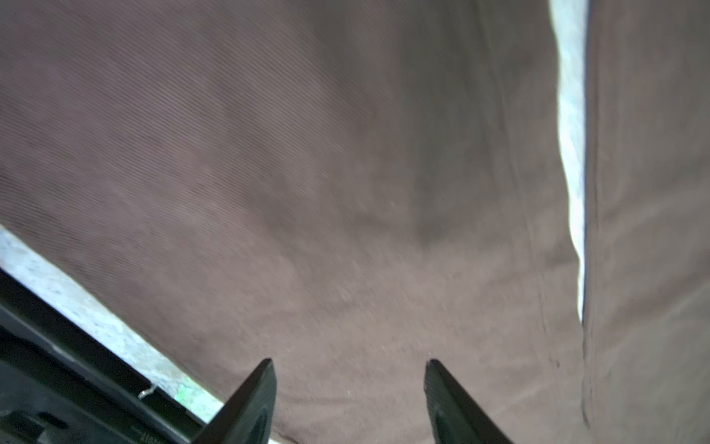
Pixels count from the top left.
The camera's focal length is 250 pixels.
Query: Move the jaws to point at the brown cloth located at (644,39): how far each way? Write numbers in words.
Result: right thirteen centimetres; up eleven centimetres
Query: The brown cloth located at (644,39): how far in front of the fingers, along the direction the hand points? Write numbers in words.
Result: seven centimetres
